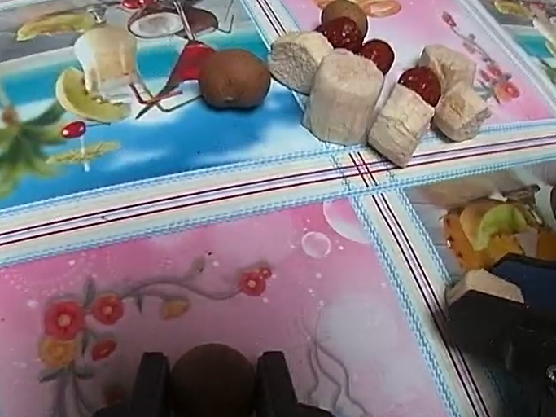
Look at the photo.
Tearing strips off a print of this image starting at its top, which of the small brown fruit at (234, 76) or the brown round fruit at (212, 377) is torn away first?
the small brown fruit
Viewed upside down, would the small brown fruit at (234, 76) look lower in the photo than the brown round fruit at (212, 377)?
yes
